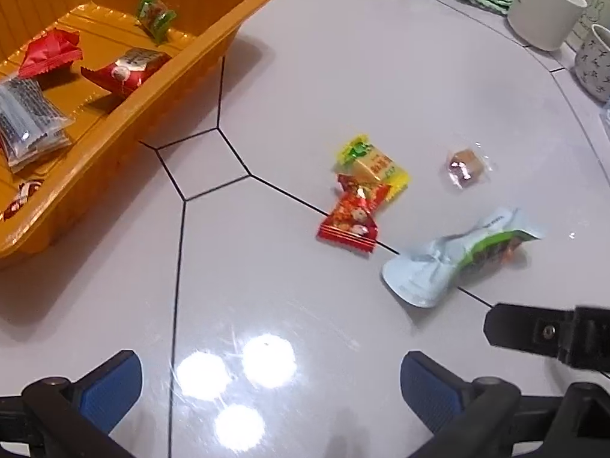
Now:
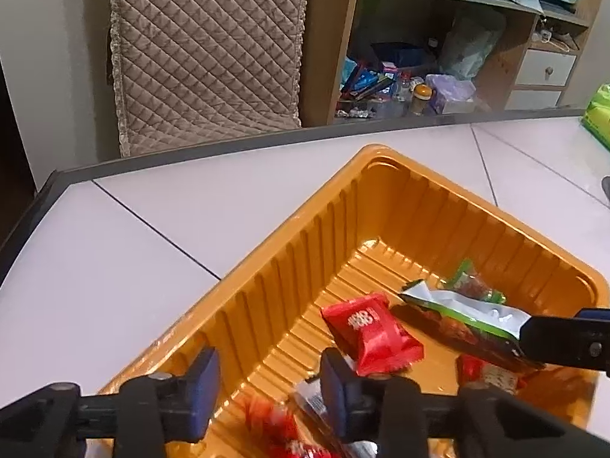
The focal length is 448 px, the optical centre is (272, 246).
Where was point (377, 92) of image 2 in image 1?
out of view
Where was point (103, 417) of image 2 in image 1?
on the gripper
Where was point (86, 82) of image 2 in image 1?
out of view
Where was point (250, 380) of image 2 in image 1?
out of view
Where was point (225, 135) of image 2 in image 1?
hidden
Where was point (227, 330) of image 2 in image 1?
out of view
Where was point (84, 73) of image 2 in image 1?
out of view
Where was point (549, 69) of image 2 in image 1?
out of view
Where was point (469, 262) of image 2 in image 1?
out of view
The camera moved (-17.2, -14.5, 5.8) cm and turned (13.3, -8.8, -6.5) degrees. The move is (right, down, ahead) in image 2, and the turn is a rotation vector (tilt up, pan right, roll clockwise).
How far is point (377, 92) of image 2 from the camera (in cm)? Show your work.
Match in image 1: out of view, so can't triangulate
Depth ≈ 100.9 cm
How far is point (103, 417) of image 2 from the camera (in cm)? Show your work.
Match in image 1: it moves with the camera, so can't triangulate
Depth ≈ 8.8 cm
